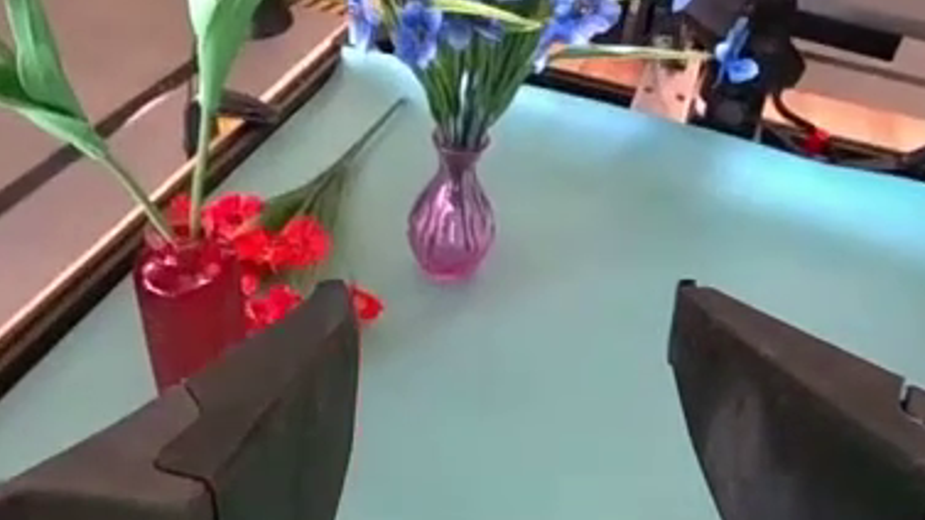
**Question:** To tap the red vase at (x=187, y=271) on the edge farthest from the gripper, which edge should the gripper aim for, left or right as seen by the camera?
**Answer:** left

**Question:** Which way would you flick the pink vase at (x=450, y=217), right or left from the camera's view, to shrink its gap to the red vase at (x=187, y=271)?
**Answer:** left

